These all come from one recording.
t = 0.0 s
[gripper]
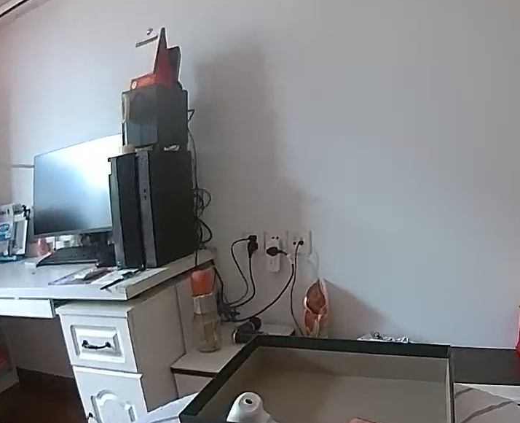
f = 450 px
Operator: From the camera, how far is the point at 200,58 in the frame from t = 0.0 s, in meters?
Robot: 1.64
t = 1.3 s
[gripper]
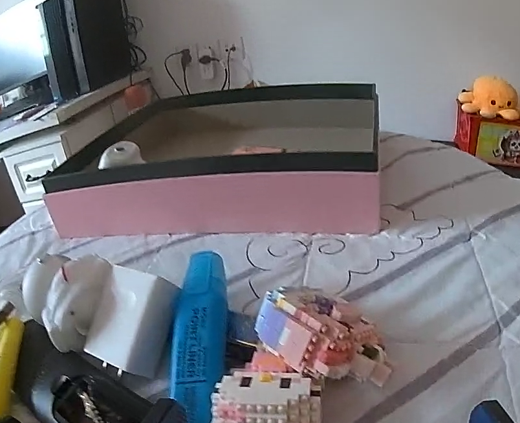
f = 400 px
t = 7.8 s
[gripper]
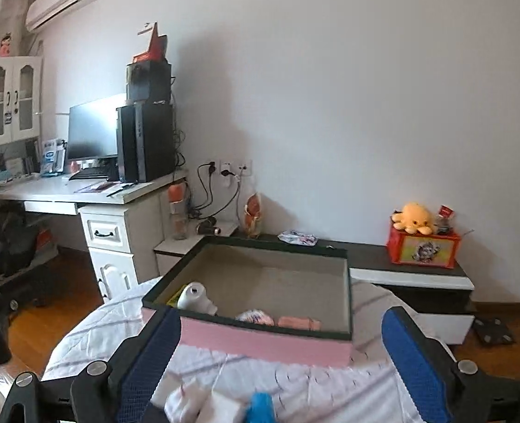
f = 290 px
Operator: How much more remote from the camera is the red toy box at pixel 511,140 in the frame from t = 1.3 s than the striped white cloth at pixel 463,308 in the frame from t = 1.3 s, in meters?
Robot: 0.83
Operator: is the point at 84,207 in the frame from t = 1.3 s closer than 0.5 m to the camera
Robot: yes
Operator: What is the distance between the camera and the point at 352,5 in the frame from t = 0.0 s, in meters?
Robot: 1.43
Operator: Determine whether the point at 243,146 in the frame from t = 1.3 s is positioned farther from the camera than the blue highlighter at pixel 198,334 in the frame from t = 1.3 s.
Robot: yes
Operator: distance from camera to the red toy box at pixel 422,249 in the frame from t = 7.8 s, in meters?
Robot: 1.12
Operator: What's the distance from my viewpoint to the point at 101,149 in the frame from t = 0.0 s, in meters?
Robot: 1.64
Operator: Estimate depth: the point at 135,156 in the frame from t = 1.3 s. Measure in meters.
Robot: 0.34
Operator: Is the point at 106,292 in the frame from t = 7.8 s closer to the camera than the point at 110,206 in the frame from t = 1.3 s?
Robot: no
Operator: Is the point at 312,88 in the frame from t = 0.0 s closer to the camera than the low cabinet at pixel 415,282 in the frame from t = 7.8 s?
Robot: no
